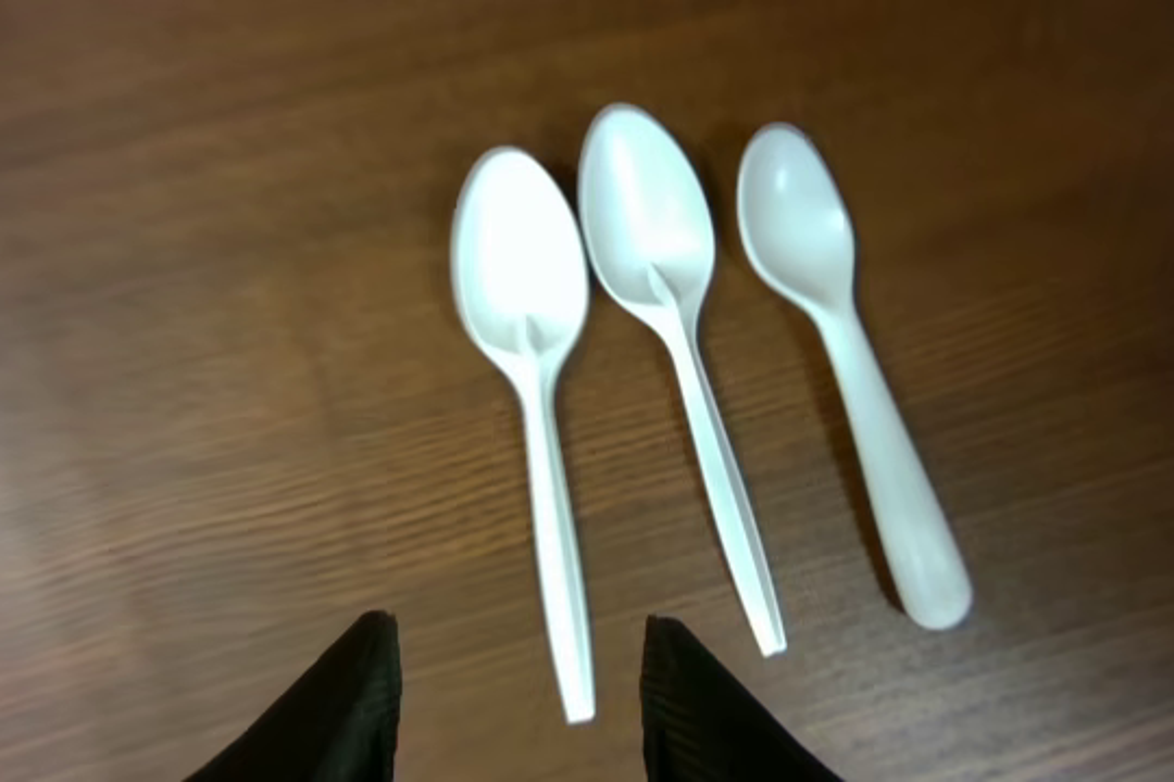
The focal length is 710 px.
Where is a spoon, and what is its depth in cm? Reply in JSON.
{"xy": [794, 220], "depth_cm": 20.8}
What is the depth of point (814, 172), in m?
0.207
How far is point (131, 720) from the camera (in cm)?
20.3
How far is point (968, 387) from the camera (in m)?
0.225
